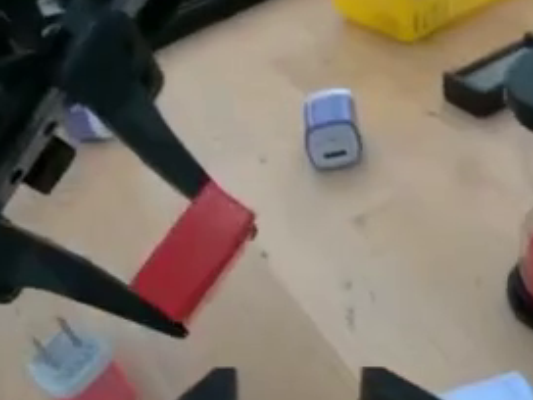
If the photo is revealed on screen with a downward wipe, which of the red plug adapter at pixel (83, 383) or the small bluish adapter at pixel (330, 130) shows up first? The small bluish adapter
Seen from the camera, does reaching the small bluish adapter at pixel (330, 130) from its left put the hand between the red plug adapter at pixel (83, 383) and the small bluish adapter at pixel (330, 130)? Yes
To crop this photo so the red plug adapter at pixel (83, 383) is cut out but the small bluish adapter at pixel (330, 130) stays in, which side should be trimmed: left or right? Left
